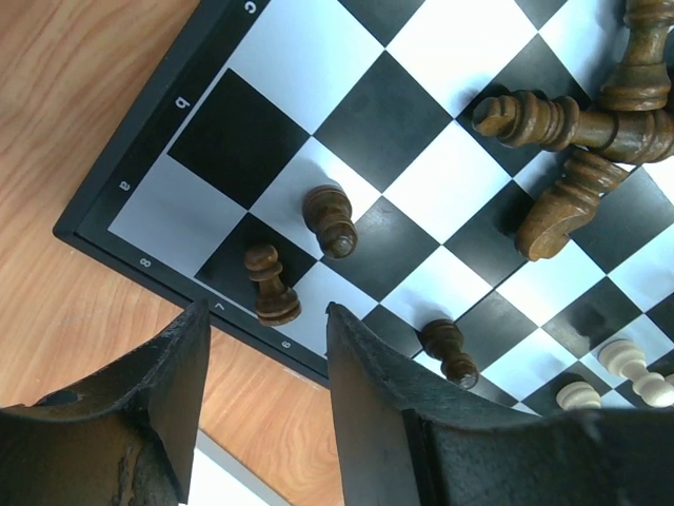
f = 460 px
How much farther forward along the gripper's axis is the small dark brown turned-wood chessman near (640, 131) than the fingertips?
about 31 mm
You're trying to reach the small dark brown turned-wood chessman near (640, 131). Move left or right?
right
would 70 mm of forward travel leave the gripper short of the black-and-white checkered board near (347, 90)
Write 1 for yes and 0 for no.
0
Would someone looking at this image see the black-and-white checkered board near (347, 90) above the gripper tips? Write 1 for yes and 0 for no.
1
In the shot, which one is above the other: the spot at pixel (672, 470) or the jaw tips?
the jaw tips
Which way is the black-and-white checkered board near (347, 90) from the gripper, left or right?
right
